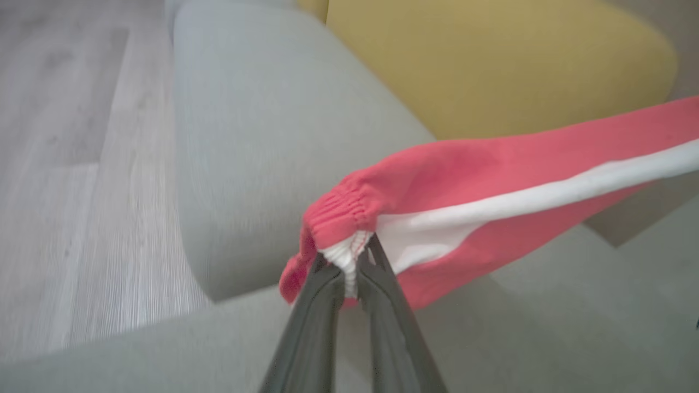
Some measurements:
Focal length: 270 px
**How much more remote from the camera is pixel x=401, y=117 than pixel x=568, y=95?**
22.8 cm.

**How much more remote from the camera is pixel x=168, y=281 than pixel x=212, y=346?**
37.8 cm.

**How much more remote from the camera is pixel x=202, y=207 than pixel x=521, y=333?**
8.0 cm.

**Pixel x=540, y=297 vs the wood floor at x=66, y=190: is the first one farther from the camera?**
No.

